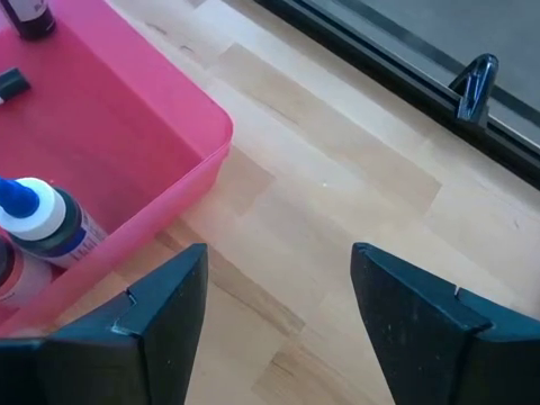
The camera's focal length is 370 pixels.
Question: To get the tray at <177, 134> out of the picture by the shortest sideways route, do I slide it left or right?
Options: right | left
Answer: left

Question: Would a person facing the camera need to reach to their left to get the black frame rail at <538, 165>?
Options: no | yes
Answer: yes

Question: If someone said the camera shows the black frame rail at <538, 165> on the gripper's left, would you agree or disagree?
Options: disagree | agree
Answer: disagree

